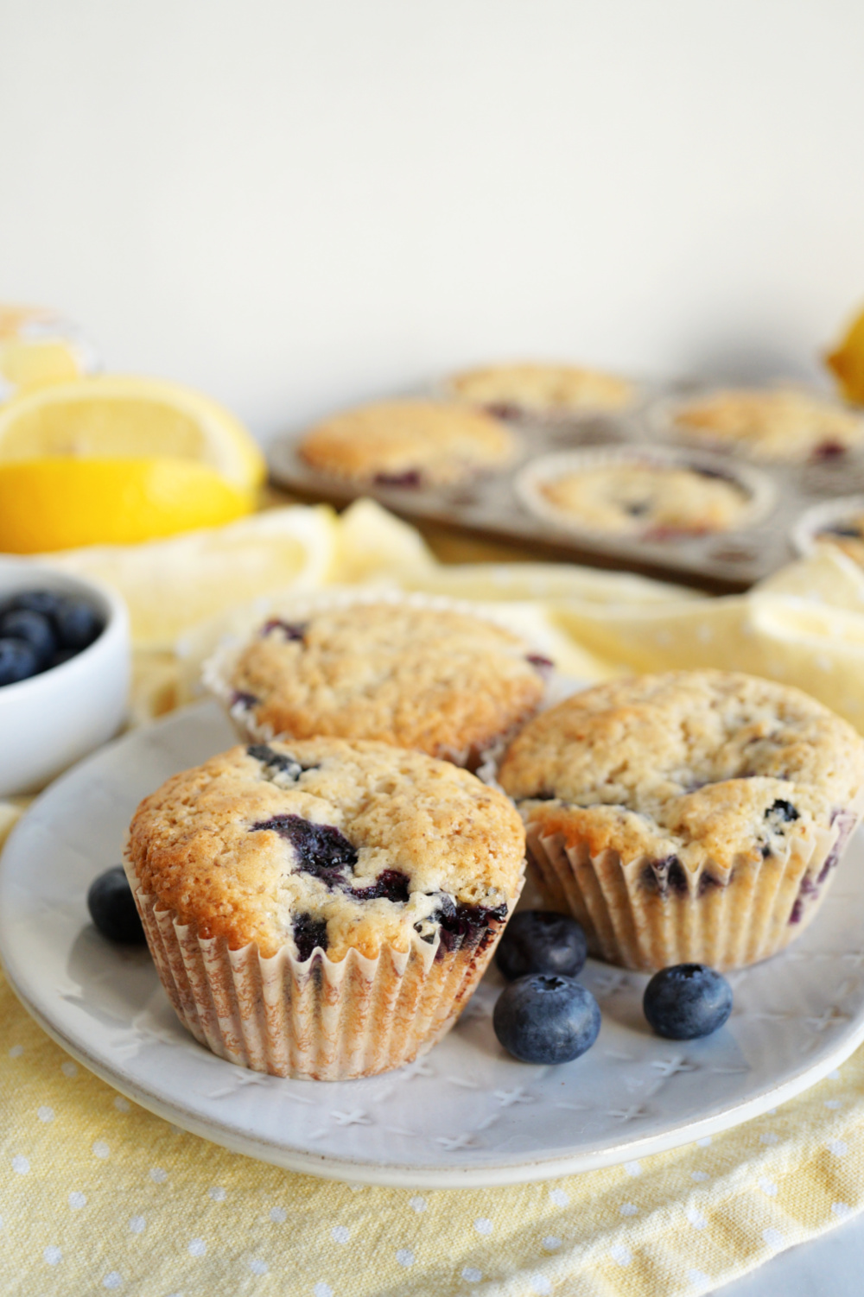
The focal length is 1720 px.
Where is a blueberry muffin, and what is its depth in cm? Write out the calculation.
Position in the image: (323, 901)
Edges: (140, 914), (517, 882)
Size in pixels = sqrt((517 - 140)^2 + (914 - 882)^2) = 378 px
Real size ≈ 6.7 cm
Depth = focal length * real size / size in pixels = 1720 * 6.7 / 378 = 30.5 cm
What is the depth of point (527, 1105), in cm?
29.6
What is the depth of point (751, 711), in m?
0.365
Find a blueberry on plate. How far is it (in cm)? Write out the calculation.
Position in the image: (546, 1018)
Edges: (492, 1015), (600, 1021)
Size in pixels = sqrt((600 - 492)^2 + (1021 - 1015)^2) = 108 px
Real size ≈ 1.9 cm
Depth = focal length * real size / size in pixels = 1720 * 1.9 / 108 = 30.3 cm
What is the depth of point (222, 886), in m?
0.301
